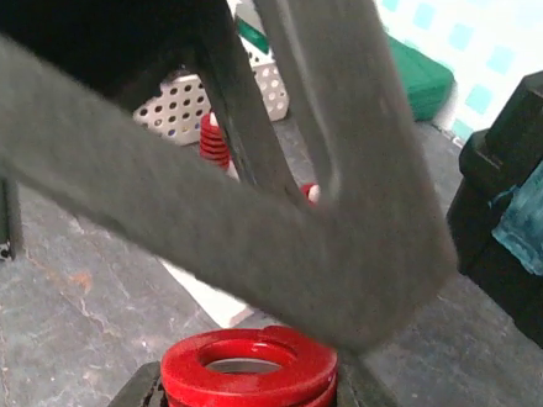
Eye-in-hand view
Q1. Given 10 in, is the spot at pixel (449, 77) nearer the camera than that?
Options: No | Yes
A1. No

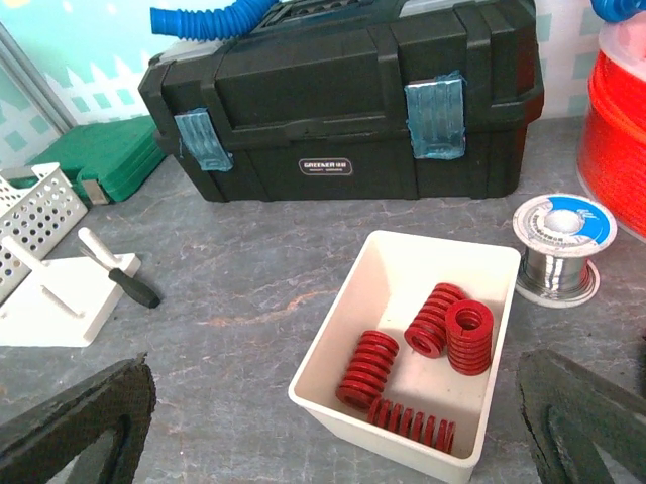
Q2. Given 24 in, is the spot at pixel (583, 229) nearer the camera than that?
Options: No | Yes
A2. Yes

